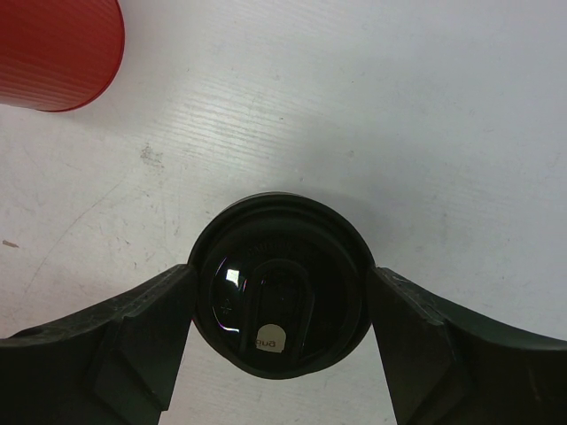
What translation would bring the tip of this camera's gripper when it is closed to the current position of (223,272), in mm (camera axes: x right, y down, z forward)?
(-22, 7, 0)

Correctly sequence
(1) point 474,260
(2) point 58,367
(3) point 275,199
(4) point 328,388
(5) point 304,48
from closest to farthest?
(2) point 58,367, (3) point 275,199, (5) point 304,48, (1) point 474,260, (4) point 328,388

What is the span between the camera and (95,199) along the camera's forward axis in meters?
0.254

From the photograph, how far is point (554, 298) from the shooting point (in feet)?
0.846

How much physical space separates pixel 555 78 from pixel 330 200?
172 mm

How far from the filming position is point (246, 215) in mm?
151

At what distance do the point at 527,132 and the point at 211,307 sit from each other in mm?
239

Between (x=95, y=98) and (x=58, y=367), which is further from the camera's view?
(x=95, y=98)

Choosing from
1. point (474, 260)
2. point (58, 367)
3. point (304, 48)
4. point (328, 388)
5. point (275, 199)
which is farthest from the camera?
point (328, 388)

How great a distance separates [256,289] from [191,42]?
17.8cm

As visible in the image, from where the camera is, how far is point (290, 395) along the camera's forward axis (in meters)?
0.277

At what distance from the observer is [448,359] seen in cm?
7.3

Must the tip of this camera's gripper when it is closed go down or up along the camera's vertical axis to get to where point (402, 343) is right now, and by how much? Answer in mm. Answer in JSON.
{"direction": "down", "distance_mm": 20}

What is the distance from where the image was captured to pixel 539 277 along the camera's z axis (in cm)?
25.6

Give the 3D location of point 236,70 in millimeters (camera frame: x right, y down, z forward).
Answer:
(-30, -96, 236)

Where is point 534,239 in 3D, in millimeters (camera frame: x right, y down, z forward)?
(184, 21, 251)

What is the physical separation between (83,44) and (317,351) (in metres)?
0.208

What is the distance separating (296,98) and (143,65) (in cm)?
10.7

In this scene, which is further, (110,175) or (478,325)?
(110,175)

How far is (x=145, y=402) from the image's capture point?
95 mm

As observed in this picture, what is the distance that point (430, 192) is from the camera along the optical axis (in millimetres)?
247

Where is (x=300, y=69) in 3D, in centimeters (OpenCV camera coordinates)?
(1.3, -9.6, 23.5)

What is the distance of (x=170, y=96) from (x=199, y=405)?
241 mm

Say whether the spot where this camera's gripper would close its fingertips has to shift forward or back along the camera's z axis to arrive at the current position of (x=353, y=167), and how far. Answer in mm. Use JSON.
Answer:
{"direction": "forward", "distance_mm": 96}

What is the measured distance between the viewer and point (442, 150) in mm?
242

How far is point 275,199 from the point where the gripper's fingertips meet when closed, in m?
0.024

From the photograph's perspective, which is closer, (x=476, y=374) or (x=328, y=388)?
(x=476, y=374)
